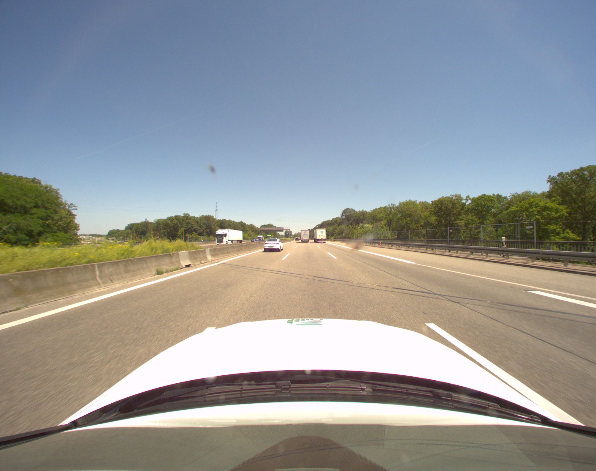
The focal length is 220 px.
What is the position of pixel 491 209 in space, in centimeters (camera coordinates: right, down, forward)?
(6169, -790, 7254)

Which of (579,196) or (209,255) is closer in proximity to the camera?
(209,255)

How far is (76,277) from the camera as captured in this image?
6627 mm

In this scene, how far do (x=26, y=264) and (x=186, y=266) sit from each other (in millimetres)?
6199

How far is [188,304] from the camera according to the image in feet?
17.7

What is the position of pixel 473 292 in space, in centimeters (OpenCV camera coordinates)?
(459, 155, 599)

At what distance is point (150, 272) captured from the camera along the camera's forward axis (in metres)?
9.52

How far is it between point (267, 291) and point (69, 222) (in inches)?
3260

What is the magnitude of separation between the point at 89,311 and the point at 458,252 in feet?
73.3

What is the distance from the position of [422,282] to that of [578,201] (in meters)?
80.5

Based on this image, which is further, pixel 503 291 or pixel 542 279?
pixel 542 279

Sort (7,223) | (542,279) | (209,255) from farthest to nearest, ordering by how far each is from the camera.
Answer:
(7,223)
(209,255)
(542,279)

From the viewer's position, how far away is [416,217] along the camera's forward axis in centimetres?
7910

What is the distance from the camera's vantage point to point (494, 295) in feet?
18.3

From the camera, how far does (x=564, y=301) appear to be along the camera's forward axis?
4.98 metres

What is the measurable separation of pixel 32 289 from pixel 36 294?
0.15 m

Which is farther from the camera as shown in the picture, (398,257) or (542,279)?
(398,257)

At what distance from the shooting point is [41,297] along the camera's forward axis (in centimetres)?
568

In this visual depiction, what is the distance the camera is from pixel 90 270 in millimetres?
7055

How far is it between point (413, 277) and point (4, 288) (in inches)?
448

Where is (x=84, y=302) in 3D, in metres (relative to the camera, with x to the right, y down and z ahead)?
(-5.74, 1.76, 5.88)

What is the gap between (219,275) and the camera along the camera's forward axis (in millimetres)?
9855

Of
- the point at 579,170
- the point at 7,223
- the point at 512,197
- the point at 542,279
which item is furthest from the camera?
the point at 512,197
